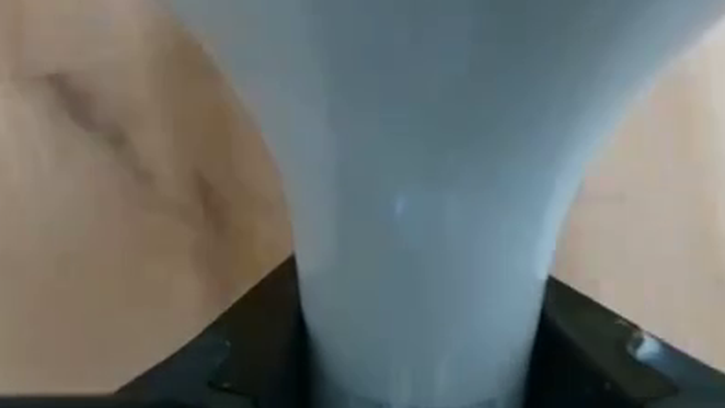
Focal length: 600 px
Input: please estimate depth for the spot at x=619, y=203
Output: 0.147 metres
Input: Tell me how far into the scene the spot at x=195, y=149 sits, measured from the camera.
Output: 0.123 metres
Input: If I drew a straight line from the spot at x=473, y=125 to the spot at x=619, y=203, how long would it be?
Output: 0.101 metres
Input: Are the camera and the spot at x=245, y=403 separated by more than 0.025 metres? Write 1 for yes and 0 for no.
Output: 1
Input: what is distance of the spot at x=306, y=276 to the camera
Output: 0.079 metres
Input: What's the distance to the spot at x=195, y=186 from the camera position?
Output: 0.122 metres
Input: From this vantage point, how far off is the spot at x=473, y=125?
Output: 0.060 metres
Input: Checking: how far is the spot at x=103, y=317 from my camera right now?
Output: 0.117 metres
